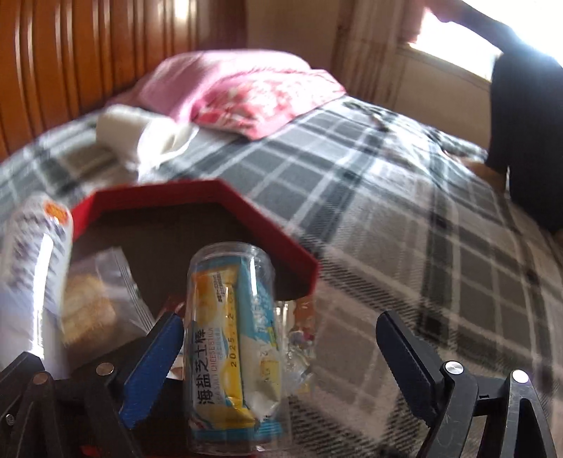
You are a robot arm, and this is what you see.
In camera coordinates, the spot at pixel (355, 223) has a depth of 30.1 cm.
The camera's distance to the spot at pixel (328, 257) comes out to 26.0 cm.
The estimated depth of the spot at pixel (125, 128) from the camera is 32.1 cm.
Between the spot at pixel (102, 191) and the spot at pixel (305, 141), the one more in the foreground is the spot at pixel (102, 191).
The camera is separated from the spot at pixel (314, 262) by 20.3 cm.
